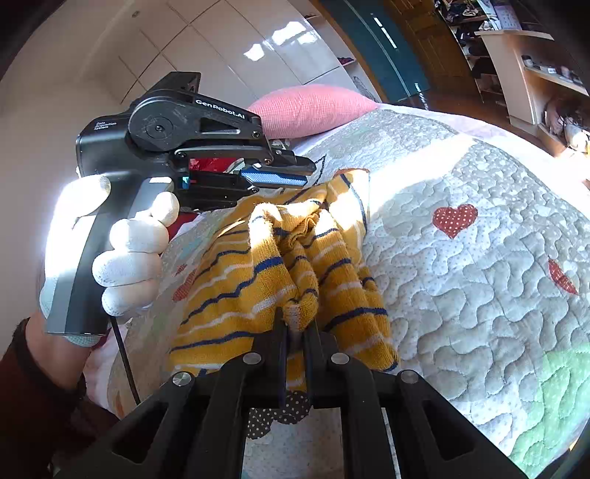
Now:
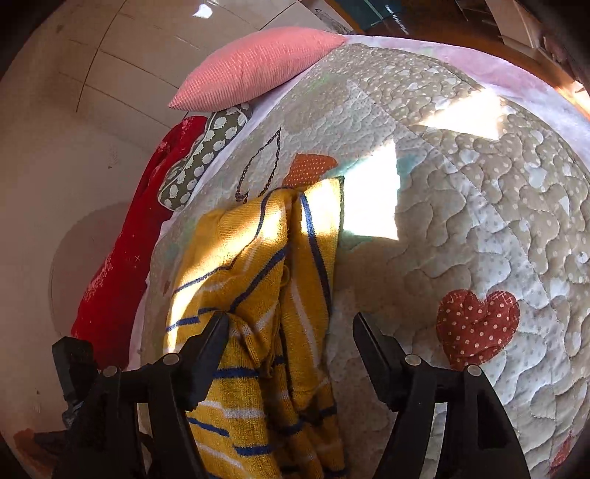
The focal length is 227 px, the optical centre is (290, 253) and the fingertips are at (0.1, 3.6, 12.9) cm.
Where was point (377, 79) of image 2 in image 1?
[399, 130]
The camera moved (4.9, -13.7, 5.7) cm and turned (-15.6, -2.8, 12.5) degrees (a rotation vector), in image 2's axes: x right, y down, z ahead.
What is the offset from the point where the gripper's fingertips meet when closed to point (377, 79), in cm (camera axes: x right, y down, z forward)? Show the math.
Same point in image 1: (399, 130)
Lens distortion: too large to triangulate
Estimated depth ≈ 18.0 cm
Right of the camera ≈ 9.4 cm
Down from the camera ≈ -19.1 cm
Offset = (right, down, depth) − fingertips = (9.4, -19.1, 18.0) − (0.1, 3.6, 12.9) = (9.3, -22.7, 5.1) cm
Would the fingertips close on that exact spot? no
